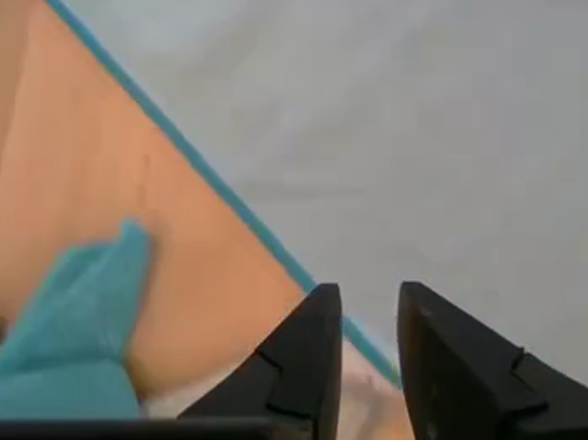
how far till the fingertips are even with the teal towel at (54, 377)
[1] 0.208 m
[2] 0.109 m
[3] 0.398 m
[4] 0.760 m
2
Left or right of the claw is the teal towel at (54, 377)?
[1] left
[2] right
1
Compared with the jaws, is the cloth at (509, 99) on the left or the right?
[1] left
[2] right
2
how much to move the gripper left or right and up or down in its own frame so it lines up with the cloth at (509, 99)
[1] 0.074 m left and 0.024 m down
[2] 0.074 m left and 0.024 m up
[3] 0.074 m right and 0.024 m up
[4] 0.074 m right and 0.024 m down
3
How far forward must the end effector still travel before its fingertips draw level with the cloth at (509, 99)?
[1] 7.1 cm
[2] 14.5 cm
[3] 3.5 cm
2
